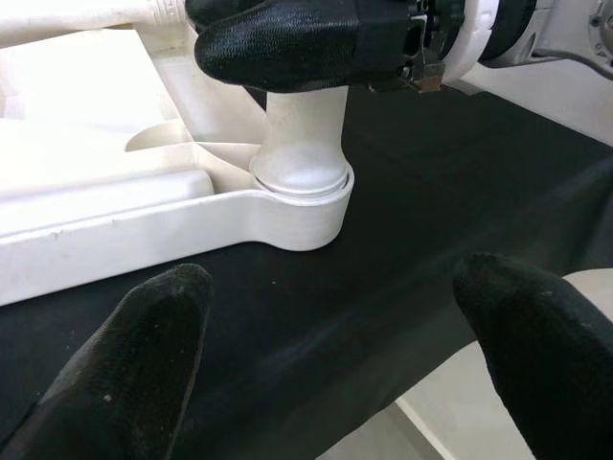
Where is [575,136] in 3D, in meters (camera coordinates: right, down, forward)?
(0.258, -0.092, 0.383)

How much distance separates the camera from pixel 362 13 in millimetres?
107

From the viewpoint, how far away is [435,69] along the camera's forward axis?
0.133 m

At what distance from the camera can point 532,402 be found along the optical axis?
0.237 feet

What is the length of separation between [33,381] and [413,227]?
21.3cm

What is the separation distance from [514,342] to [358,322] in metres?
0.137

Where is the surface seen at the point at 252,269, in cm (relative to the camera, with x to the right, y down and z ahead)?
(-3.2, 2.2, 21.2)

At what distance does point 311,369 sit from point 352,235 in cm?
8.5

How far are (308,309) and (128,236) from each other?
94 millimetres

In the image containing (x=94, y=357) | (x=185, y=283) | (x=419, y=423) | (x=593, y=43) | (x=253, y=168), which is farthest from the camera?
(x=419, y=423)

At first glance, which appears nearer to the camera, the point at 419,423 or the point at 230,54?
the point at 230,54

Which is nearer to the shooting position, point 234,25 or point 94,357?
point 94,357

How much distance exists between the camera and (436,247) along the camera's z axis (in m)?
0.245

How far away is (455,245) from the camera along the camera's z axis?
250mm

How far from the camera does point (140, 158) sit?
7.92 inches

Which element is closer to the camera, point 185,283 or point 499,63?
point 185,283

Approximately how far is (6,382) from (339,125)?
7.15 inches

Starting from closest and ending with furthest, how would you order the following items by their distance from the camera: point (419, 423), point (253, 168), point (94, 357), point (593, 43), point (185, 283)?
point (94, 357)
point (185, 283)
point (593, 43)
point (253, 168)
point (419, 423)

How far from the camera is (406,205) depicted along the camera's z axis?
269 mm

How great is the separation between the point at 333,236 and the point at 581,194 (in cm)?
23.2

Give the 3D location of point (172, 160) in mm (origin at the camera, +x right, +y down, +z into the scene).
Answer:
(-75, -37, 209)

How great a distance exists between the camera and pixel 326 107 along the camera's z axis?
176 millimetres

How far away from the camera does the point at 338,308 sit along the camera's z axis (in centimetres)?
20.7
